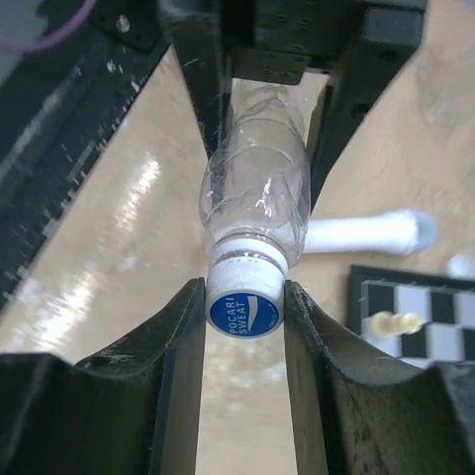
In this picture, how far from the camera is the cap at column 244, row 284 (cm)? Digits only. 13
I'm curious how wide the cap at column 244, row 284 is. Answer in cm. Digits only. 3
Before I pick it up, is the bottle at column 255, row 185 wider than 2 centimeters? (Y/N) Y
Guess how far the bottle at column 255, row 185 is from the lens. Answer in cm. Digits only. 16
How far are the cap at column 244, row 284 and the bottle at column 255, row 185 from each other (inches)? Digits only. 2
